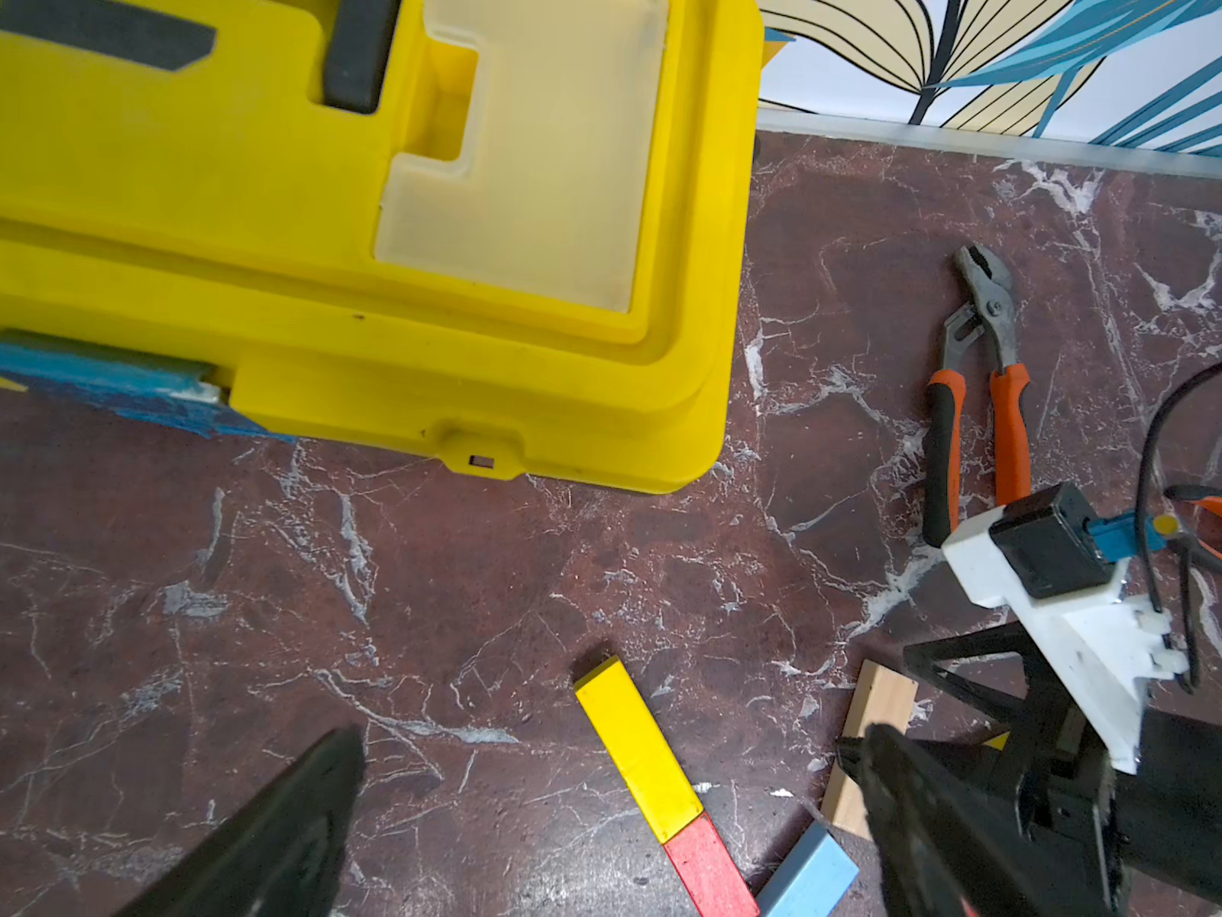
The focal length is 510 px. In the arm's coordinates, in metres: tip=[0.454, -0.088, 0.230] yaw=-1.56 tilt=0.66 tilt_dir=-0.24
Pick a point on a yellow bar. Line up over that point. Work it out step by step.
Yellow bar: at (607, 692)
Going straight down, the gripper lands at: (541, 612)
Offset right in the image ≈ 0.037 m
Offset up in the image ≈ -0.039 m
Image right, in the arm's axes = (cos(yaw), sin(yaw)) = (cos(-1.56), sin(-1.56)) = (0.011, -1.000)
Image up, in the arm's axes = (-sin(yaw), cos(yaw)) = (1.000, 0.011)
Move = offset right · image right + offset up · image up = 0.037 · (0.011, -1.000) + (-0.039) · (1.000, 0.011) = (-0.039, -0.037) m
Target = tip + move = (0.454, -0.088) + (-0.039, -0.037) = (0.415, -0.125) m
Length of the move = √((-0.039)² + (-0.037)²) = 0.054 m
Lined up before the move (within 0.02 m)? 0.054 ≥ 0.02, so no
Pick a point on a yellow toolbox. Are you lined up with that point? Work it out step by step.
Yellow toolbox: at (404, 208)
Going straight down, the gripper lands at: (541, 612)
Offset right in the image ≈ -0.049 m
Offset up in the image ≈ 0.117 m
Image right, in the arm's axes = (cos(yaw), sin(yaw)) = (cos(-1.56), sin(-1.56)) = (0.011, -1.000)
Image up, in the arm's axes = (-sin(yaw), cos(yaw)) = (1.000, 0.011)
Move = offset right · image right + offset up · image up = -0.049 · (0.011, -1.000) + 0.117 · (1.000, 0.011) = (0.116, 0.050) m
Target = tip + move = (0.454, -0.088) + (0.116, 0.050) = (0.570, -0.038) m
Length of the move = √(0.116² + 0.050²) = 0.126 m
Lined up (within 0.02 m)? 0.126 ≥ 0.02, so no
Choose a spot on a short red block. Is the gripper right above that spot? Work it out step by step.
Short red block: at (709, 873)
Going straight down, the gripper lands at: (541, 612)
Offset right in the image ≈ 0.094 m
Offset up in the image ≈ -0.130 m
Image right, in the arm's axes = (cos(yaw), sin(yaw)) = (cos(-1.56), sin(-1.56)) = (0.011, -1.000)
Image up, in the arm's axes = (-sin(yaw), cos(yaw)) = (1.000, 0.011)
Move = offset right · image right + offset up · image up = 0.094 · (0.011, -1.000) + (-0.130) · (1.000, 0.011) = (-0.129, -0.095) m
Target = tip + move = (0.454, -0.088) + (-0.129, -0.095) = (0.325, -0.183) m
Length of the move = √((-0.129)² + (-0.095)²) = 0.160 m
Lined up (within 0.02 m)? 0.160 ≥ 0.02, so no
